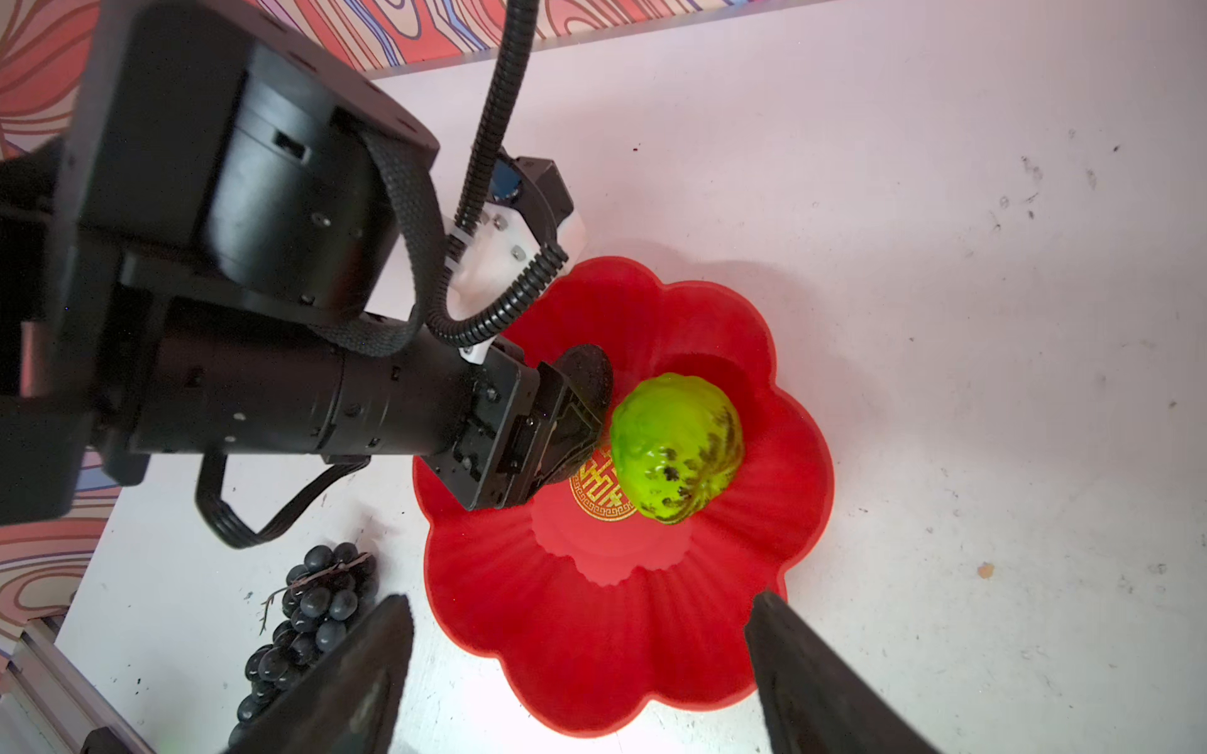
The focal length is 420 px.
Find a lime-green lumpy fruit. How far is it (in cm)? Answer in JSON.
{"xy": [676, 446], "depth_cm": 21.4}
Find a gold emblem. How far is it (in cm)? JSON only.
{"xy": [598, 497], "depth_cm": 29.3}
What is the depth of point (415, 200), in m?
0.113
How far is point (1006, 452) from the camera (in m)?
0.224
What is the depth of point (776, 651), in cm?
8.2
